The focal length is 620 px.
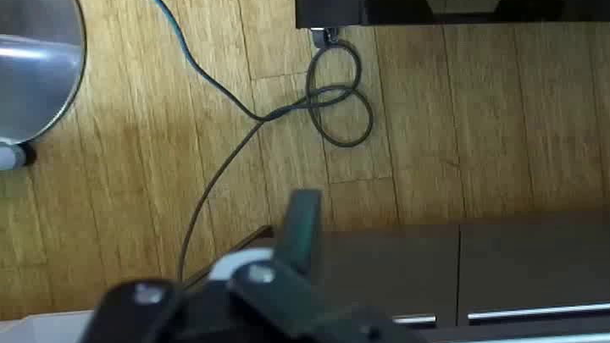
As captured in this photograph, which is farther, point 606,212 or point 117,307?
point 606,212

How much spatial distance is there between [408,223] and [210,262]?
449 mm

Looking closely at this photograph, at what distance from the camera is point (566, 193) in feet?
3.850

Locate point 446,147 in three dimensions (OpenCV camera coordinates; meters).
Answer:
(0.287, -0.048, 1.230)

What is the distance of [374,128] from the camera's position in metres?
1.268

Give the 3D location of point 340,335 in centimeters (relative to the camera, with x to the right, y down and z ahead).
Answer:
(0.5, 2.4, 9.2)

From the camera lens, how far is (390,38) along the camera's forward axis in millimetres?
1235

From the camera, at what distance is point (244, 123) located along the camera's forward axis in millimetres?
1344

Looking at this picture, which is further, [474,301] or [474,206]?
[474,206]

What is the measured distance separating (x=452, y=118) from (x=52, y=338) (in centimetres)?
93.7

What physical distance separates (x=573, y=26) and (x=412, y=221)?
19.56 inches

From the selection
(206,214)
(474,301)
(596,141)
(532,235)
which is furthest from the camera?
(206,214)

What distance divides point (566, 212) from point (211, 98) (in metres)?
0.762

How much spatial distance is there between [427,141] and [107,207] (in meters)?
0.734

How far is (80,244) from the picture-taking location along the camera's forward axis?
4.858 ft

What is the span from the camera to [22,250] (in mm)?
1522

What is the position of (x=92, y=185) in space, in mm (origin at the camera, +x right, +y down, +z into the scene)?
(-471, 29, 1456)

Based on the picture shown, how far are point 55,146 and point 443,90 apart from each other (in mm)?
878

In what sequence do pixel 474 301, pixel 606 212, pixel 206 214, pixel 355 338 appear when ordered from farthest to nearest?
pixel 206 214 > pixel 606 212 > pixel 474 301 > pixel 355 338

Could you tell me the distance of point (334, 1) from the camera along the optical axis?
3.744ft

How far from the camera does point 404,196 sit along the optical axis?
1.266 meters

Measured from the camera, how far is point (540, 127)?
1.174m
